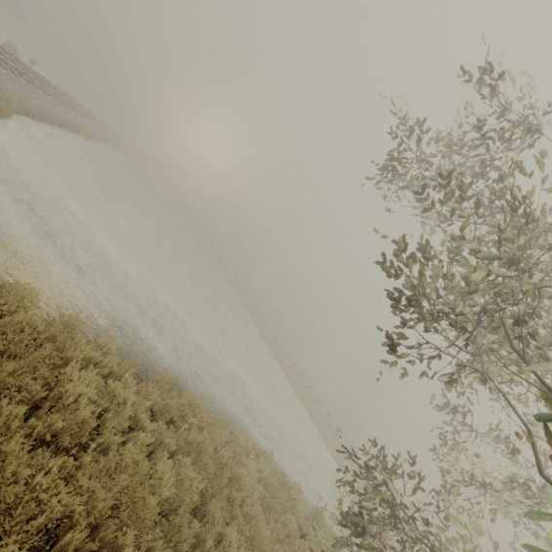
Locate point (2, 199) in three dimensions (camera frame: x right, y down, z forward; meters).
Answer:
(-6.85, -1.92, 7.92)

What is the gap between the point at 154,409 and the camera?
672 cm

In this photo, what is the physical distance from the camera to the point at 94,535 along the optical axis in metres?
3.92

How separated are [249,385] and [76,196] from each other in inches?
488

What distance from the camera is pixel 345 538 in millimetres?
5848

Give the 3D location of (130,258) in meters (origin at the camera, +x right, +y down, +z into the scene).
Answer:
(-6.68, -0.80, 14.49)

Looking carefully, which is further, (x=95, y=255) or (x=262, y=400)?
(x=262, y=400)

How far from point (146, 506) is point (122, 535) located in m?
0.56

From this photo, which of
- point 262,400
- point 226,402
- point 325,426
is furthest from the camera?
point 325,426

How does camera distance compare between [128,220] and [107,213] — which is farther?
[128,220]

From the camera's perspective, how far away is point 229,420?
10.5 meters

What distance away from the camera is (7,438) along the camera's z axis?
353 centimetres

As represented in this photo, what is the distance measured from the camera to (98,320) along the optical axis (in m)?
7.78

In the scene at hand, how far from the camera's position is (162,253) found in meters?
22.7

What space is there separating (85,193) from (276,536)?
55.2ft

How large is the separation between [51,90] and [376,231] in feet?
83.3

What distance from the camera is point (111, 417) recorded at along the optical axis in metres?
5.49

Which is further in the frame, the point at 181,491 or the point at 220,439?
the point at 220,439

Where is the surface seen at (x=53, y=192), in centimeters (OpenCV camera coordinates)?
(-842, -319, 1193)

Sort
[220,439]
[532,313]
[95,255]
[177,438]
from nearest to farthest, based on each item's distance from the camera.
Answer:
1. [532,313]
2. [177,438]
3. [220,439]
4. [95,255]

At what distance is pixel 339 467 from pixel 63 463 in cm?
2157
